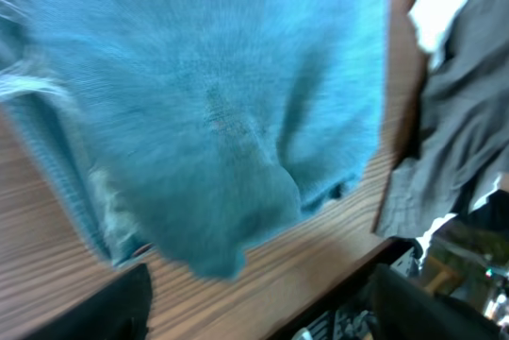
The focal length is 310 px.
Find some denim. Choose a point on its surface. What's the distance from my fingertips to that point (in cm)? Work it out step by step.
Where the fingertips would meet: pixel (261, 279), depth ≈ 9.5 cm
Denim: pixel (195, 119), depth ≈ 16.3 cm
Forward = object depth − fingertip depth = 16.3 − 9.5 = 6.8 cm
Right of the fingertips ≈ -3.6 cm
Down from the fingertips ≈ -6.1 cm
Total distance = √(forward² + right² + down²) = √(6.8² + (-3.6)² + (-6.1)²) = 9.8 cm
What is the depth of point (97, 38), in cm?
13.7
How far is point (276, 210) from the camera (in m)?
0.19
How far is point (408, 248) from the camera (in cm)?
49.3
